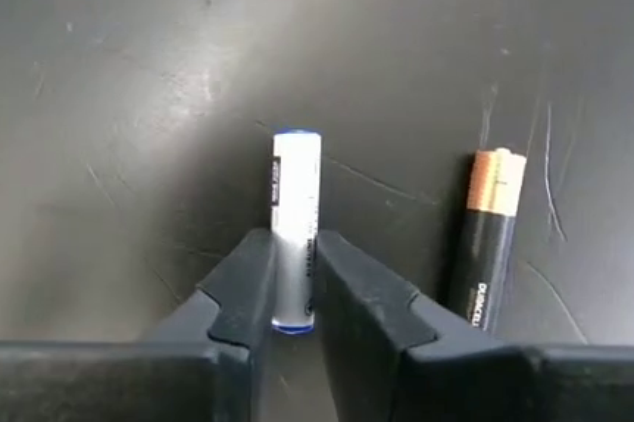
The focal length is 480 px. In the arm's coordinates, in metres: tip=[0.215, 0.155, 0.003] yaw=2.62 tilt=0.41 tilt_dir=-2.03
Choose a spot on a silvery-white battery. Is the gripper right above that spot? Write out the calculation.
Silvery-white battery: at (294, 222)
Going straight down, the gripper lands at: (292, 257)
Error right in the image ~ 0.000 m
Error up in the image ~ 0.008 m
Image right, in the arm's axes = (cos(yaw), sin(yaw)) = (cos(2.62), sin(2.62)) = (-0.867, 0.498)
Image up, in the arm's axes = (-sin(yaw), cos(yaw)) = (-0.498, -0.867)
Move = error right * image right + error up * image up = 0.000 * (-0.867, 0.498) + 0.008 * (-0.498, -0.867) = (-0.004, -0.007) m
New position = tip + move = (0.215, 0.155) + (-0.004, -0.007) = (0.211, 0.148) m
Length of the move = sqrt((-0.004)**2 + (-0.007)**2) = 0.008 m
Lined up (within 0.02 m)? 0.008 < 0.02, so yes
